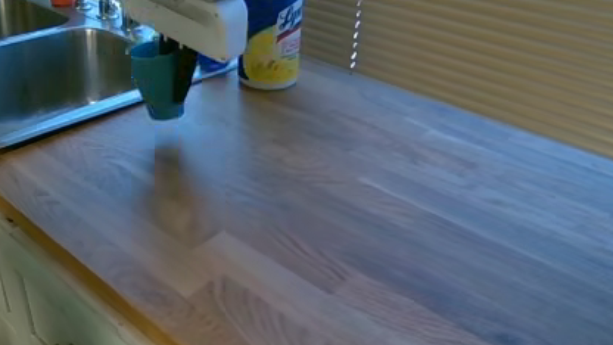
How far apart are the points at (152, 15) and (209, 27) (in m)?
0.10
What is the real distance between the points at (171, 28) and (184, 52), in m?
0.03
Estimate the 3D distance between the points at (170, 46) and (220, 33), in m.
0.11
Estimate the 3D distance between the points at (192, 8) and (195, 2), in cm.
2.4
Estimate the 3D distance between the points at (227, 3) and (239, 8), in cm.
1.6
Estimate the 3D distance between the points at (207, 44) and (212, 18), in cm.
3.5
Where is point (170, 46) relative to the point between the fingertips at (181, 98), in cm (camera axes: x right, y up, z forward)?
-1.2, 6.2, -4.7
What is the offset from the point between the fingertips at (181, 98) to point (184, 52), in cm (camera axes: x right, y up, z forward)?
0.8, 5.1, -6.2
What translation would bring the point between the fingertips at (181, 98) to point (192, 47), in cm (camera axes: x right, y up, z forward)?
1.8, 5.5, -7.0
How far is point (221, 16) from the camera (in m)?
0.66
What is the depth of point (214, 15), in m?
0.67
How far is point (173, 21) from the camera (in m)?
0.73
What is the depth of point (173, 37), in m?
0.75
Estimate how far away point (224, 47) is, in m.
0.68
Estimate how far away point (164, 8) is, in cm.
72.9
